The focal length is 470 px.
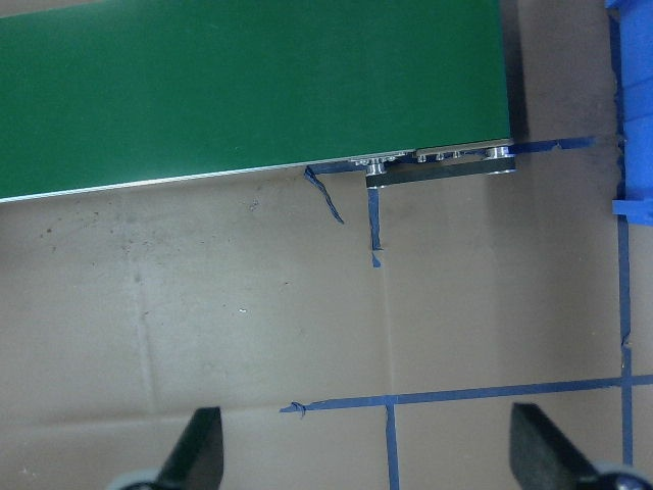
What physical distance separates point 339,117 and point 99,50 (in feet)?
0.68

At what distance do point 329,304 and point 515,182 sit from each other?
0.22 m

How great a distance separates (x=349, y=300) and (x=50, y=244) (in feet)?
1.02

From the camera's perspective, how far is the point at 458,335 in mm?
478

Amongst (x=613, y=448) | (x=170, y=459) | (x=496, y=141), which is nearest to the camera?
(x=170, y=459)

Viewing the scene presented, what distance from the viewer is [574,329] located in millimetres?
472

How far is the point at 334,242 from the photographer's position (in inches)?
18.59

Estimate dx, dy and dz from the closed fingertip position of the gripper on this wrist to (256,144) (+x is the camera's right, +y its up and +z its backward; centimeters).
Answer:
(-7.2, 14.1, -23.5)

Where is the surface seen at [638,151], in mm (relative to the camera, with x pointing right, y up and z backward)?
(278, 84, -425)

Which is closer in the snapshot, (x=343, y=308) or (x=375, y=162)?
(x=375, y=162)

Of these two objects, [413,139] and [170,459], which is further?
[413,139]

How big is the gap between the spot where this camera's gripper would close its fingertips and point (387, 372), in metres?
0.34

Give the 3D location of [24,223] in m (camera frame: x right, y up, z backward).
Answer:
(-0.309, 0.022, -0.482)

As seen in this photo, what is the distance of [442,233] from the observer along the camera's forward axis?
1.532 ft

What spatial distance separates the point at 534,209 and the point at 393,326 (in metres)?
0.18

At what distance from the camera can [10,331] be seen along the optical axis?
0.49m

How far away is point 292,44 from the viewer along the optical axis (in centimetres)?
38.7

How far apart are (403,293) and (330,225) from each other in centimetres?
10.0

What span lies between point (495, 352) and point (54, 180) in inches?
17.34

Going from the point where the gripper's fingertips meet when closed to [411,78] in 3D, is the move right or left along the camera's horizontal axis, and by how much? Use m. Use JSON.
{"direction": "right", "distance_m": 0.056}

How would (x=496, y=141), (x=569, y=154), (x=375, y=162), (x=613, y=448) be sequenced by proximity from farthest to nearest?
1. (x=613, y=448)
2. (x=569, y=154)
3. (x=375, y=162)
4. (x=496, y=141)

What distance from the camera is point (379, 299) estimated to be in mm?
477

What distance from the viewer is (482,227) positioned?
46.5 cm

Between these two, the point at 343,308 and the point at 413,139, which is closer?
the point at 413,139

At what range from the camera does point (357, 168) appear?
46.3 cm

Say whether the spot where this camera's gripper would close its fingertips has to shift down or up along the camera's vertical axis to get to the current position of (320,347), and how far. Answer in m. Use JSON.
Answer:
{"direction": "down", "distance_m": 0.047}

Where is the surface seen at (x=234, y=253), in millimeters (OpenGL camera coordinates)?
(-95, -9, -477)
